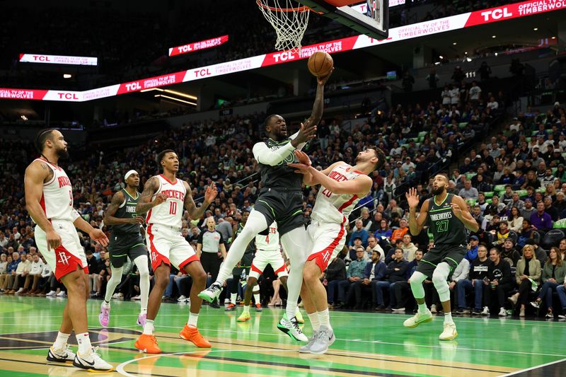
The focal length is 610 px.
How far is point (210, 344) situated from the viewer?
694cm

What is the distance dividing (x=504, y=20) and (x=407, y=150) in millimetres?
8211

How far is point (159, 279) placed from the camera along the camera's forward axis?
680 cm

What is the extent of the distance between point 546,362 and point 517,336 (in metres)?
2.46

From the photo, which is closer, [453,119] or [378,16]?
[378,16]

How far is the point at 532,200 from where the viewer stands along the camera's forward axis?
14.0 m

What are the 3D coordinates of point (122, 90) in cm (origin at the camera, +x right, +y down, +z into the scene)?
(-973, -597, 3716)

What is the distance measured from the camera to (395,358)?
20.4ft

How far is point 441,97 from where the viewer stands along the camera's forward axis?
24594mm

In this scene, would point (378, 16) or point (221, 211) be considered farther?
point (221, 211)

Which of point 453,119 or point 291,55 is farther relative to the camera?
point 291,55

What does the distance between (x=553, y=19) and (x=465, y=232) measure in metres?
19.5

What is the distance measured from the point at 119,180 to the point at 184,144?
12.2ft

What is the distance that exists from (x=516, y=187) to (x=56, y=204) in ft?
41.5

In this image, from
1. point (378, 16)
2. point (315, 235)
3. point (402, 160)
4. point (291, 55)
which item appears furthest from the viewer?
point (291, 55)

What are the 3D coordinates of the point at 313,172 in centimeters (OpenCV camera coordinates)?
(31, -16, 629)

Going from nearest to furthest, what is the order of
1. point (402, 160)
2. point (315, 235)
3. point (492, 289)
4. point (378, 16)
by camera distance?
point (315, 235) → point (378, 16) → point (492, 289) → point (402, 160)

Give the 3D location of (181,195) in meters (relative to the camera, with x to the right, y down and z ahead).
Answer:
(-1.22, 0.09, 7.36)

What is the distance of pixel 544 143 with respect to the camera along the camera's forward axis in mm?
16781

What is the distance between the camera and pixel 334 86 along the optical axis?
3097cm

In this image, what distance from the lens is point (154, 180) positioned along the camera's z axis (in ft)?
23.8

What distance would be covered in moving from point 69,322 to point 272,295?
32.4ft

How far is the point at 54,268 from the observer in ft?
18.3
